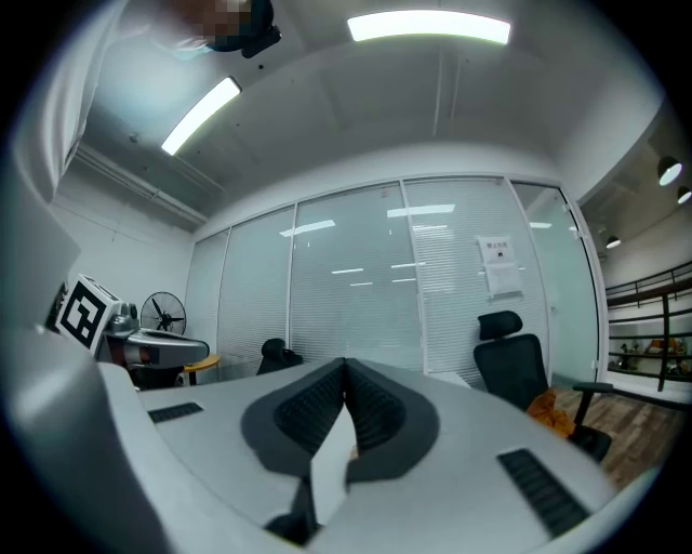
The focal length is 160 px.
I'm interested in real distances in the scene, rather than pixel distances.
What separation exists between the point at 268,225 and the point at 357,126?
1.85 metres

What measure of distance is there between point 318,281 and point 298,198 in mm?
1007

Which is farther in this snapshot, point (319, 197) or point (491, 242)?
point (319, 197)

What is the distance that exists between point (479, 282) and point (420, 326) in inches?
21.92

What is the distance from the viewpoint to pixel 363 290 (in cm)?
124.0

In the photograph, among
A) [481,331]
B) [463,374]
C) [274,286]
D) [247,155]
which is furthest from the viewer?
[247,155]

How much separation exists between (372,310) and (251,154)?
3.03 metres

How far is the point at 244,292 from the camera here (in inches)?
62.24

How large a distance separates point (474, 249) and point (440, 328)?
0.67m

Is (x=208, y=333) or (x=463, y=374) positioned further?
(x=208, y=333)

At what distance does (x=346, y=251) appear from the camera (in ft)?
4.46

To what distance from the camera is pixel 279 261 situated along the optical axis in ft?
5.03

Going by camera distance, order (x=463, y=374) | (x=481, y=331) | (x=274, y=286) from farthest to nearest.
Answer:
(x=274, y=286)
(x=463, y=374)
(x=481, y=331)

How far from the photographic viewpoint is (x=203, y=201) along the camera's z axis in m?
2.57

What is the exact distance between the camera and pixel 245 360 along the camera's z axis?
54.91 inches

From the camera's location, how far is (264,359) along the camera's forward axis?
1.21 meters

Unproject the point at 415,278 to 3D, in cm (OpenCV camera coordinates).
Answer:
(50.8, 1.5, 115.3)

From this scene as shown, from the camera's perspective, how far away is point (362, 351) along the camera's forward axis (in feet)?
3.72

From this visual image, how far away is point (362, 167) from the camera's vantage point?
61.65 inches

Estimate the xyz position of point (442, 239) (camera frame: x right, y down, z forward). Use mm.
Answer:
(754, -291, 1164)

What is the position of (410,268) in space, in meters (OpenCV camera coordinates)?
(0.477, -0.058, 1.182)

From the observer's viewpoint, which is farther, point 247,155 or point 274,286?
point 247,155

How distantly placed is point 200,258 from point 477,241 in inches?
136.65
